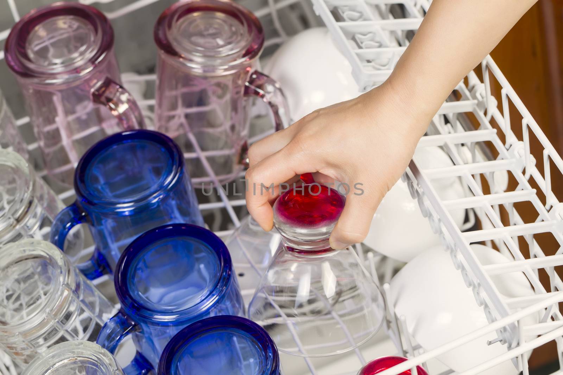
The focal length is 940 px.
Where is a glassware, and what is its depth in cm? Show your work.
Pixel: (314, 281)
Edges: (301, 186), (326, 354)
Size in pixels = sqrt((326 - 301)^2 + (354 - 186)^2) = 170 px
Actual size ≈ 10.4 cm
Distance from the camera = focal length * actual size / size in pixels = 940 * 10.4 / 170 = 57.5 cm
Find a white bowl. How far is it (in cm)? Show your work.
Pixel: (407, 216)
Edges: (384, 254), (449, 158)
Size in pixels = sqrt((449 - 384)^2 + (254 - 158)^2) = 116 px
Actual size ≈ 8.3 cm
Distance from the camera = focal length * actual size / size in pixels = 940 * 8.3 / 116 = 67.3 cm
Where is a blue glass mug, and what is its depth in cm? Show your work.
Pixel: (127, 195)
Edges: (62, 249), (178, 147)
Size in pixels = sqrt((178 - 62)^2 + (249 - 147)^2) = 154 px
Actual size ≈ 10.2 cm
Distance from the camera = focal length * actual size / size in pixels = 940 * 10.2 / 154 = 62.3 cm
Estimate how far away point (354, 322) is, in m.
0.590
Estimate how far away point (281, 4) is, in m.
0.826
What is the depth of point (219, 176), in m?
0.739
